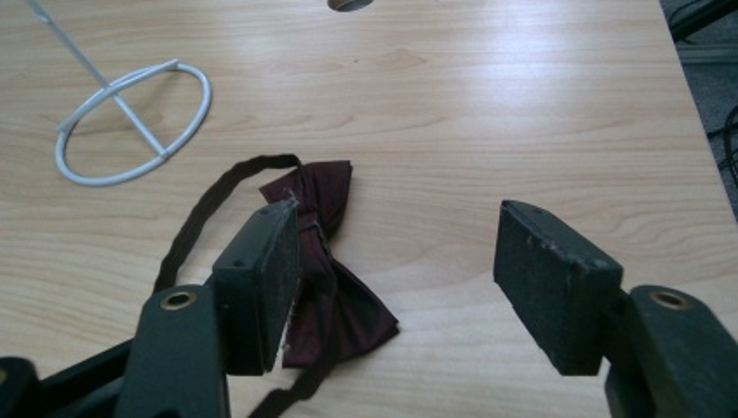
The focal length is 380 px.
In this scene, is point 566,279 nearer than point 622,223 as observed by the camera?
Yes

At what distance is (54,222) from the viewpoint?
0.273 meters

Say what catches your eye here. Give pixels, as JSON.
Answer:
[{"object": "base ring", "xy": [131, 122]}, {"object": "bow tie", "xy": [326, 262]}]

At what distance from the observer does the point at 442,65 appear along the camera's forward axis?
286 mm

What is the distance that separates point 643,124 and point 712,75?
3.886ft

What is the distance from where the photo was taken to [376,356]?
0.184 m

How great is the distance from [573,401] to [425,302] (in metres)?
0.076

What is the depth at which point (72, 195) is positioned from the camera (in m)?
0.284

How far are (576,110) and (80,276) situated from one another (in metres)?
0.336

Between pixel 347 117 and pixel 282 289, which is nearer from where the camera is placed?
pixel 282 289

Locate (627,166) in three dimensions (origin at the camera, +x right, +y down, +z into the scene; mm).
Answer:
(147, -24, 214)

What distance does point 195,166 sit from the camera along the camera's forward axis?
276 mm

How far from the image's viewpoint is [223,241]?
237mm

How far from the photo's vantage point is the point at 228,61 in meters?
0.341

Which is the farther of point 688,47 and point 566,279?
point 688,47

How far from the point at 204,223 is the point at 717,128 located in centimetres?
125.1

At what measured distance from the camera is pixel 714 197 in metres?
0.195

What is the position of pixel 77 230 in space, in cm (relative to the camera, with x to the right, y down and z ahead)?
(-20.5, 1.6, 26.4)
